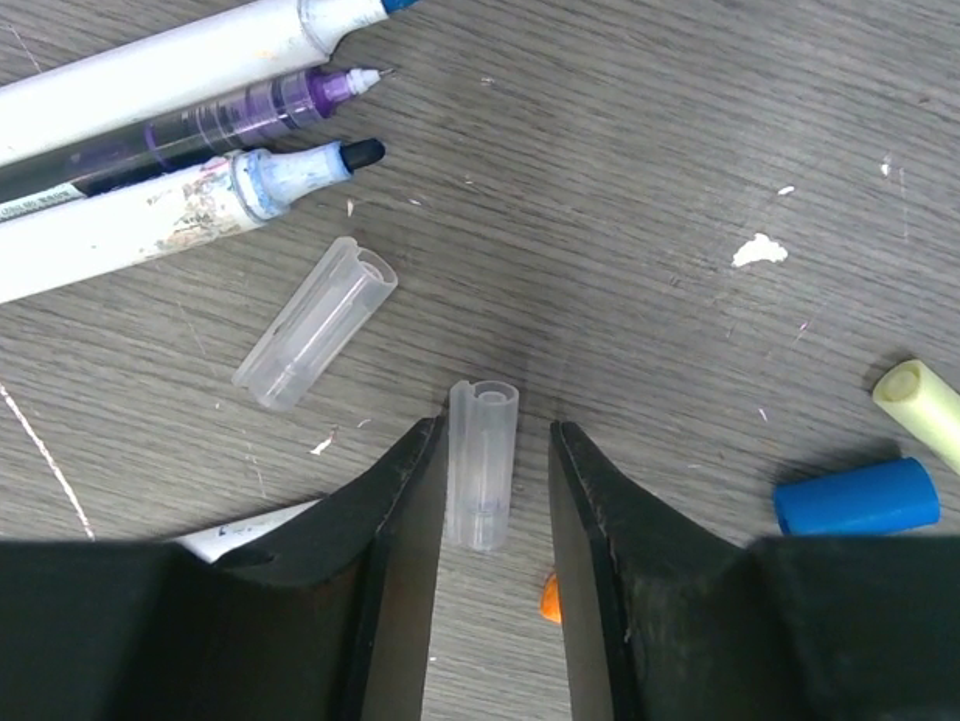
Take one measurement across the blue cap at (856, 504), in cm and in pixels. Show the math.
True size ≈ 3.2 cm
Edges: (778, 522), (934, 487)
Apparent size = √((934 − 778)² + (522 − 487)²) = 160 px
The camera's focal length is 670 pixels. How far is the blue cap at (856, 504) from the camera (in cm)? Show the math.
Depth = focal length × true size / apparent size = 670 × 3.2 / 160 = 13.4 cm
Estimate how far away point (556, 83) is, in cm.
12.4
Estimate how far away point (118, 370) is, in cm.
15.3
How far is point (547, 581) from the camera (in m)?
0.171
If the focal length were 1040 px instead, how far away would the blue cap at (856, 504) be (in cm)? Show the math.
Depth = focal length × true size / apparent size = 1040 × 3.2 / 160 = 20.8 cm
